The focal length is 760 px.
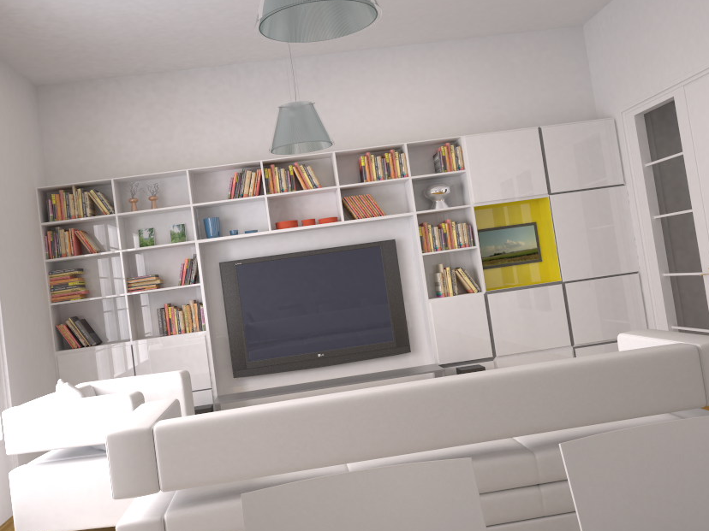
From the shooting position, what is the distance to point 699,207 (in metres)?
5.98

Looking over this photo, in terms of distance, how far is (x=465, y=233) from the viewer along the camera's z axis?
705 cm

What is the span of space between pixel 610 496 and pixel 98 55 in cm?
600

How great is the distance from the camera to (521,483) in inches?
123

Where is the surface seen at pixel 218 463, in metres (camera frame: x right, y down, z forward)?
(-0.53, 0.77, 2.99)

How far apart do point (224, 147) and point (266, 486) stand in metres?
4.63

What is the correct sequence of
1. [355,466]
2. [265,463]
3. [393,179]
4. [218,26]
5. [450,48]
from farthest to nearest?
[450,48] → [393,179] → [218,26] → [355,466] → [265,463]

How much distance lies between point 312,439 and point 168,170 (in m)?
4.69

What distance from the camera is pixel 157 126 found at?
7.14 metres

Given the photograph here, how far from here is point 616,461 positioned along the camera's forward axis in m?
1.61

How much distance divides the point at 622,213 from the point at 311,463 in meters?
5.07

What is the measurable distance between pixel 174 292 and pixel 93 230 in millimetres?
936

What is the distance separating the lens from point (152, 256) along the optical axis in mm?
7024

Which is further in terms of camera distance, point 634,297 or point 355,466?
point 634,297

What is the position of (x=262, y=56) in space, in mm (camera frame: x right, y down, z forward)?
(-871, -1983, 7086)

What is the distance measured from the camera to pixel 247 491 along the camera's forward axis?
10.2 feet

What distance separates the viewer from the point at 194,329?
6.84m

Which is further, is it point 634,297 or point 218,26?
point 634,297

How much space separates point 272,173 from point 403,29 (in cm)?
178

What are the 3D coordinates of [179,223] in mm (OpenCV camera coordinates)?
(-1635, -392, 7052)

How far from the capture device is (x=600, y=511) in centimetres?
156

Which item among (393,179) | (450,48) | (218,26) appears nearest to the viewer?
(218,26)
